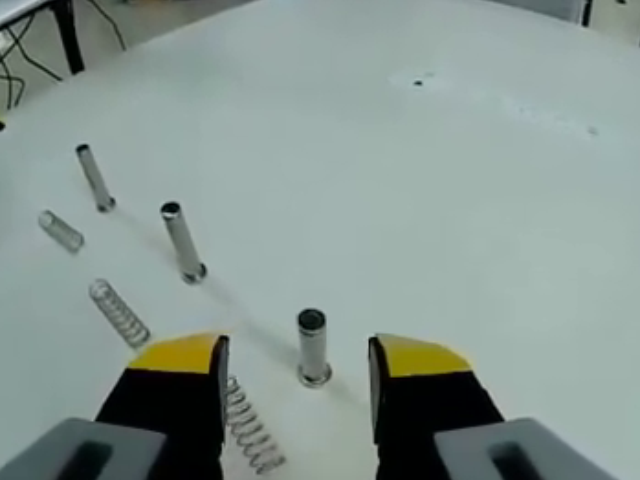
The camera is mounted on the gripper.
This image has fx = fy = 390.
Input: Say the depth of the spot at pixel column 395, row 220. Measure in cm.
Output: I'd say 28.6 cm.
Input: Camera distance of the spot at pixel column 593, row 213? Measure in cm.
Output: I'd estimate 28.5 cm.
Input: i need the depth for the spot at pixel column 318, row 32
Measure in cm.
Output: That's 64.9 cm.
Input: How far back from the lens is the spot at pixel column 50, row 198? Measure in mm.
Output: About 303 mm.
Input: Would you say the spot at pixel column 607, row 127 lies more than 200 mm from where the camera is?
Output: Yes.
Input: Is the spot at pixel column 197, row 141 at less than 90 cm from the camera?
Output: Yes.
